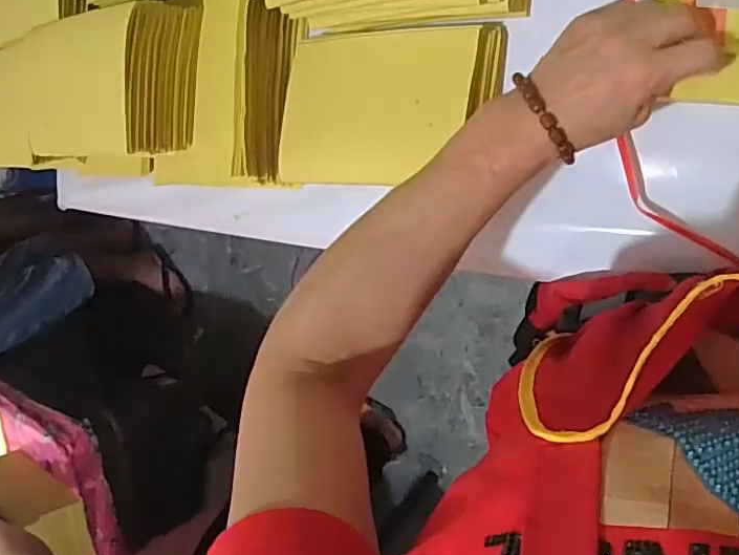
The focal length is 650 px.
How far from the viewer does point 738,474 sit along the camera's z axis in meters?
0.18

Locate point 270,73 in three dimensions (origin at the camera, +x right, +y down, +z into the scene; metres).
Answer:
(-0.090, -0.162, 0.510)

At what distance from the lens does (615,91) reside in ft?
1.00

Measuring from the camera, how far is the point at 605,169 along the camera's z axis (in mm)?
461

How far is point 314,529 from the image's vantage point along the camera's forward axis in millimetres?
253

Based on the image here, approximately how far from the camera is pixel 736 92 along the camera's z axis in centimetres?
33.9

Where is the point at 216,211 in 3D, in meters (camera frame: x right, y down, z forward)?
(-0.150, -0.061, 0.607)

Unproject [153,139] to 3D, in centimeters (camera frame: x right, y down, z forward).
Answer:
(-17.6, -10.5, 48.3)

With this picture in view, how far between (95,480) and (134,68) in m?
0.87

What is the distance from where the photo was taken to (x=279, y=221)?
564 millimetres

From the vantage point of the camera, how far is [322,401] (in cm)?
32.0

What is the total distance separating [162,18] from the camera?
0.46 meters

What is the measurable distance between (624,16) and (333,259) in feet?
0.67

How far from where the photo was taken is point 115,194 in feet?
2.30

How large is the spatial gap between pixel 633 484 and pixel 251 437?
0.640 feet
